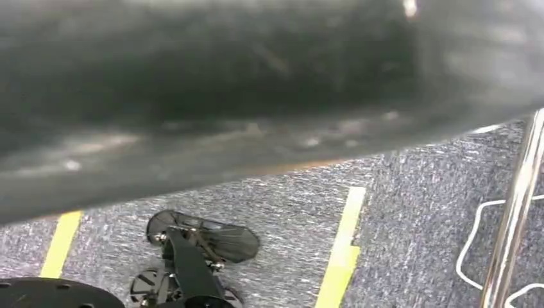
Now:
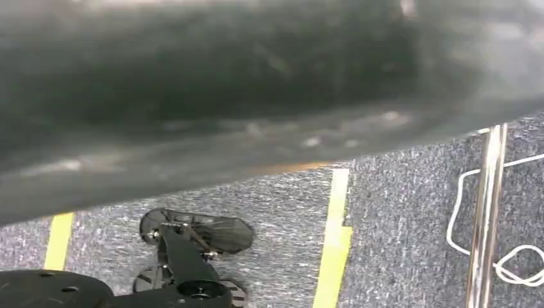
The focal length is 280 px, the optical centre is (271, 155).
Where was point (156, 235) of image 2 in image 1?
[163, 237]
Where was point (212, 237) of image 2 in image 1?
[217, 244]
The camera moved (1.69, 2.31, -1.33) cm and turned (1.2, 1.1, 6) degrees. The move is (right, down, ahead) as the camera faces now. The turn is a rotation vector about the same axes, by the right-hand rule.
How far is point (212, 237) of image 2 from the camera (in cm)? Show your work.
In image 1: (217, 244)
Lens distortion: small
With the camera's turn undone = (217, 244) rotated by (-1.2, -1.1, -6) degrees = (221, 256)
Parallax in y = 256 - 237 = 19 px
Pixels from centre = 256 - 155 = 101 px
Depth = (focal length * move down - pixels from centre * move ahead) / parallax = (280 * 2.31 - 101 * (-1.33)) / 19 = (646.8 - (-134.33)) / 19 = 781.13 / 19 = 41.1 cm
